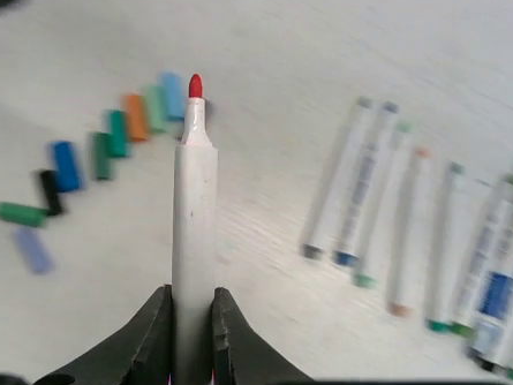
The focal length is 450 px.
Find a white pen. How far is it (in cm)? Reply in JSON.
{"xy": [195, 168], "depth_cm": 12.5}
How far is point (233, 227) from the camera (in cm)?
30.1
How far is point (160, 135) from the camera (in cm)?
30.2
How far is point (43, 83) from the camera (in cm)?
30.2
